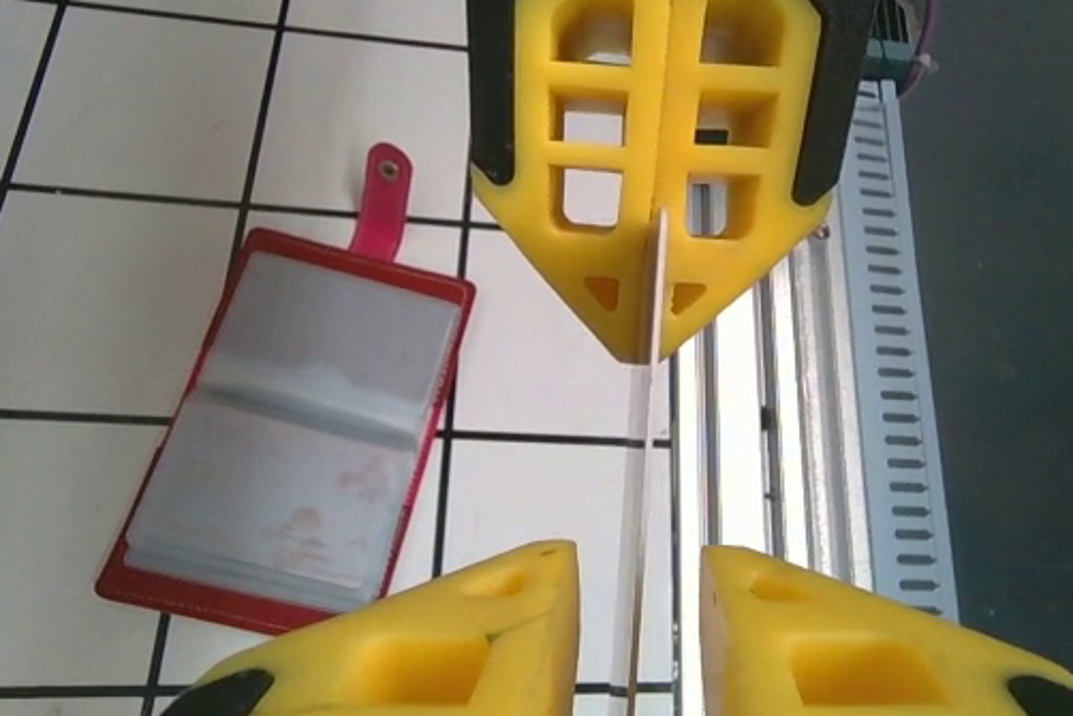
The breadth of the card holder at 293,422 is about 10.5 cm.
